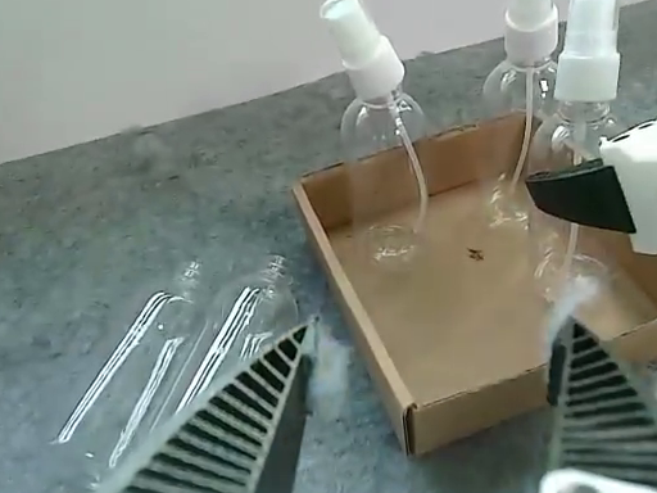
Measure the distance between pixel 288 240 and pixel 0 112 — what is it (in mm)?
244

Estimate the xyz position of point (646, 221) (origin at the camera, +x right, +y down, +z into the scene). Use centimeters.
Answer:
(10.3, -0.8, 18.6)

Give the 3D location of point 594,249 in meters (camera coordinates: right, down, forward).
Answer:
(0.143, 0.002, 0.307)

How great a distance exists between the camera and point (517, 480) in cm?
23.4

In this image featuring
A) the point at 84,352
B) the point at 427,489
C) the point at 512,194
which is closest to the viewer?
the point at 427,489

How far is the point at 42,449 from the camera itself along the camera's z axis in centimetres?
27.3

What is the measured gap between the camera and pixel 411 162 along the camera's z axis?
11.24 inches

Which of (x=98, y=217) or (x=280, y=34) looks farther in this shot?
(x=280, y=34)

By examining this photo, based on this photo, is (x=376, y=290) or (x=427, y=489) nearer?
(x=427, y=489)

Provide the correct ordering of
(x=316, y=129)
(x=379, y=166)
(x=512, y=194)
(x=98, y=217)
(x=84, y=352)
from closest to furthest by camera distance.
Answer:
(x=379, y=166)
(x=84, y=352)
(x=512, y=194)
(x=98, y=217)
(x=316, y=129)

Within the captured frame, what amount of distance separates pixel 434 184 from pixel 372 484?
183mm

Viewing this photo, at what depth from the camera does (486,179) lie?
358 mm

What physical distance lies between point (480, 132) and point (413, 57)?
172 millimetres

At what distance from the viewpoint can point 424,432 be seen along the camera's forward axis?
0.232 metres

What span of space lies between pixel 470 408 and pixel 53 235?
0.944 feet

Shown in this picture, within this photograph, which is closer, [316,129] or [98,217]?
[98,217]

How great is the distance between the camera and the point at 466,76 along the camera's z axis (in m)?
0.453

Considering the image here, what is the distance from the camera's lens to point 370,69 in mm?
243

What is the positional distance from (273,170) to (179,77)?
11.5 centimetres

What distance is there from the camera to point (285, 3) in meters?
0.429

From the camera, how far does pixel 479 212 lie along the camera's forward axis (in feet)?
1.125

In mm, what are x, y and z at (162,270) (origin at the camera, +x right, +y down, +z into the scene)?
(-98, 14, 347)

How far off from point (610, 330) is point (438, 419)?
10.8 centimetres
